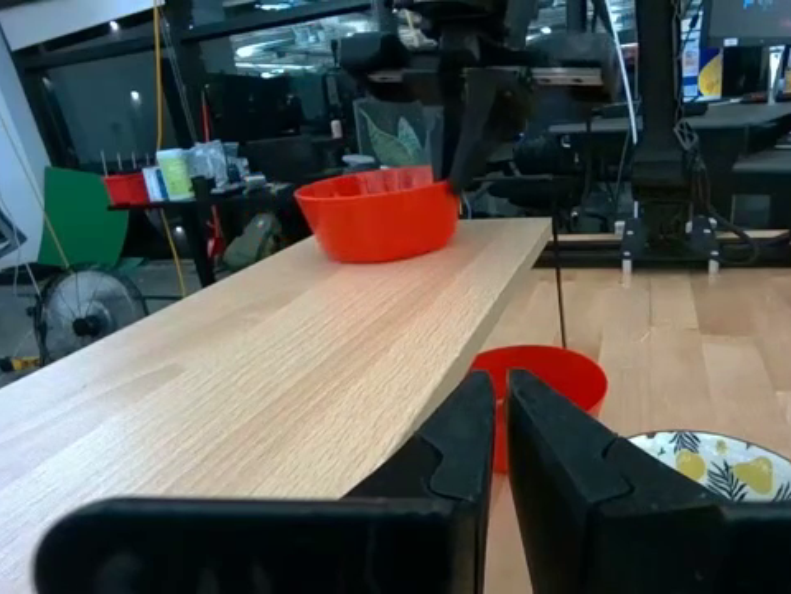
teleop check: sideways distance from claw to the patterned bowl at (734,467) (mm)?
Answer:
right 145
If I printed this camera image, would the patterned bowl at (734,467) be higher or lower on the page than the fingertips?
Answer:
lower
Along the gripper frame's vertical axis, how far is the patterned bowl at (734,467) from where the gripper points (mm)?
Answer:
down 130
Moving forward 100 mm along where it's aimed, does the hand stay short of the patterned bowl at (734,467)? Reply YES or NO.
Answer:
YES
